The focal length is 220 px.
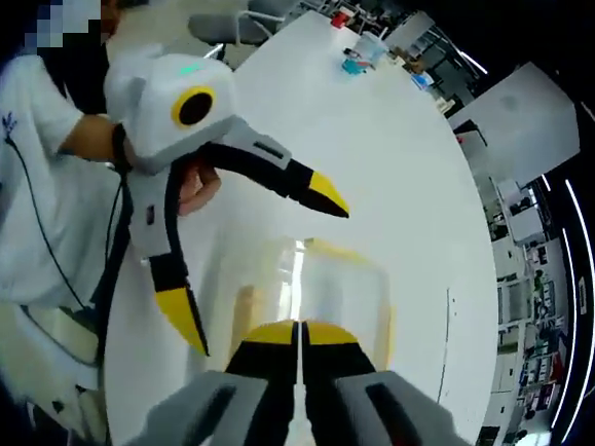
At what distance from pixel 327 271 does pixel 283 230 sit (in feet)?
0.246

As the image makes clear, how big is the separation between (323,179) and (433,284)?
0.353 metres

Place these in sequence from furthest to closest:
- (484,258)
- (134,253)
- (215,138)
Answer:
(484,258)
(134,253)
(215,138)

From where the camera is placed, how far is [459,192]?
0.649m

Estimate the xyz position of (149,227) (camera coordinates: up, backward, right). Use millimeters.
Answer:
(-2, -112, -93)

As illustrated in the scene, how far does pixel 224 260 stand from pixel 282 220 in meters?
0.085

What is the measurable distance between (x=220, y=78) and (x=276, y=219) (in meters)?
0.179

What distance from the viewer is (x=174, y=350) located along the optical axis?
0.155 m

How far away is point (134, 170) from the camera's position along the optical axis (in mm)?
113

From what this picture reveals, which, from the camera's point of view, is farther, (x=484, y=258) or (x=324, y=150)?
(x=484, y=258)

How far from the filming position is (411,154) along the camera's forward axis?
0.518 m

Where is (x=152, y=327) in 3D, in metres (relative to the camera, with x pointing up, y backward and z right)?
(-0.098, -0.154, -0.138)

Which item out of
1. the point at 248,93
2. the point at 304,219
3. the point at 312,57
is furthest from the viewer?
the point at 312,57

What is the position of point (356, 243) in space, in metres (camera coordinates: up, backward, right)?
(-0.029, -0.302, 0.084)

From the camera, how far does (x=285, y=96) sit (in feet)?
1.169

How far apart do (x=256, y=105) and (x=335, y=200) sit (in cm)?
24.1

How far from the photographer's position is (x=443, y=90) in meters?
3.276

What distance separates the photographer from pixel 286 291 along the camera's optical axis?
0.230 metres

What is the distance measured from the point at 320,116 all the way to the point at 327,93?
4.58 inches

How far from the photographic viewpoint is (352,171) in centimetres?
35.8

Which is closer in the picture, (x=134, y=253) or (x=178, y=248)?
(x=178, y=248)

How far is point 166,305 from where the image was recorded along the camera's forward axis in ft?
0.356

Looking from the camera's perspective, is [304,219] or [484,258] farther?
[484,258]
